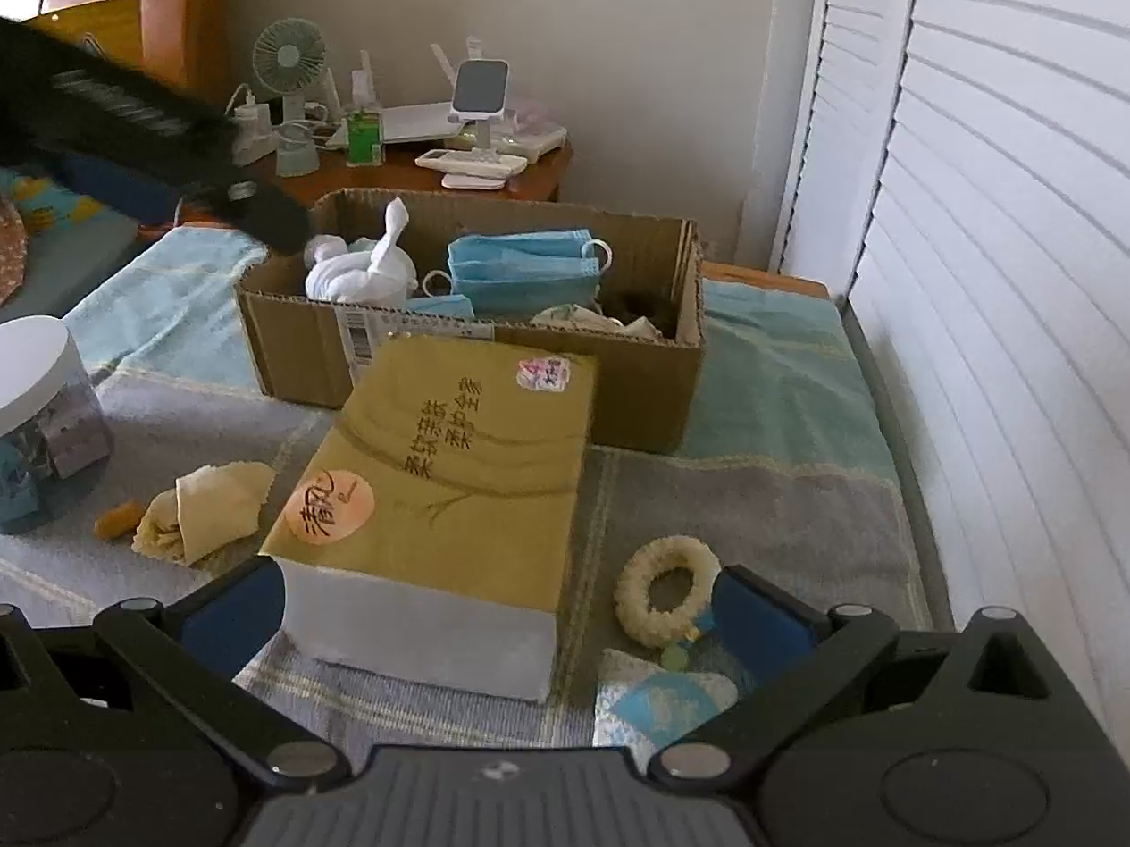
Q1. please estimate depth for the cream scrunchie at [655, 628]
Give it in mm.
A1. 225 millimeters

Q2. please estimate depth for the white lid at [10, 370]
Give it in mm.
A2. 260 millimeters

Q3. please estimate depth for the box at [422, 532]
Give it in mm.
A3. 202 millimeters

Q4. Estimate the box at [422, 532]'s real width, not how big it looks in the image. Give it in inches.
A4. 3.6 inches

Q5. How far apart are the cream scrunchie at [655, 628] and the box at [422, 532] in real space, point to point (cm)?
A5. 9.2 centimeters

